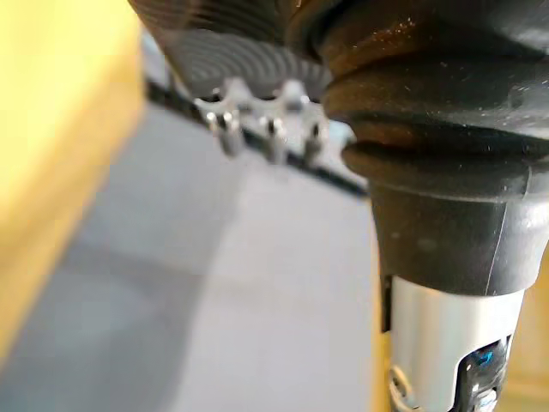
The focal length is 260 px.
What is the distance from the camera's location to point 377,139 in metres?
0.061

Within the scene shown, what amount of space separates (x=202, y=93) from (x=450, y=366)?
0.131 meters

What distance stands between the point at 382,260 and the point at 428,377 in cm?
3.0

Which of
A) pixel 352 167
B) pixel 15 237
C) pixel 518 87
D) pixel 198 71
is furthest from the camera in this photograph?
pixel 15 237

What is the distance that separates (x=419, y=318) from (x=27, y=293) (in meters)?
0.517

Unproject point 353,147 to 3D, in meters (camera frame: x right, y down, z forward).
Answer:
(0.018, -0.017, 0.065)

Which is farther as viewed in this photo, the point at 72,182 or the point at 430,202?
the point at 72,182

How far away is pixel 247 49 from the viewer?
88 millimetres

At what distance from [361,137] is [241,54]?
5.7cm

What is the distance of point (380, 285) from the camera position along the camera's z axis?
0.071 m

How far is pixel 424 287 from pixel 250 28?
8.6 cm

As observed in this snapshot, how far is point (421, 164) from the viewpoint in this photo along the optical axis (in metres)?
0.052

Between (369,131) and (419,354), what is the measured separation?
56mm

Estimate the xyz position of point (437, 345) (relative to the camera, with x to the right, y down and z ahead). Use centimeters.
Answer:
(3.7, 3.1, 6.2)

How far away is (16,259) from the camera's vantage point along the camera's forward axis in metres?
0.326

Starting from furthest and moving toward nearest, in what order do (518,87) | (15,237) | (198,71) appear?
(15,237) → (198,71) → (518,87)

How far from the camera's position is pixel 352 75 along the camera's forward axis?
0.197 ft

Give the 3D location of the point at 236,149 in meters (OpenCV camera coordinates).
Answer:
(-0.030, -0.042, 0.171)

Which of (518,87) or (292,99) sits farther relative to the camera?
(292,99)

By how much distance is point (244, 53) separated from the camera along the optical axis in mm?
92

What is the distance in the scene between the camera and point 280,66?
96 mm

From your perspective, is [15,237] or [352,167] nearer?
[352,167]

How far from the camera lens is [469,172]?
0.156ft
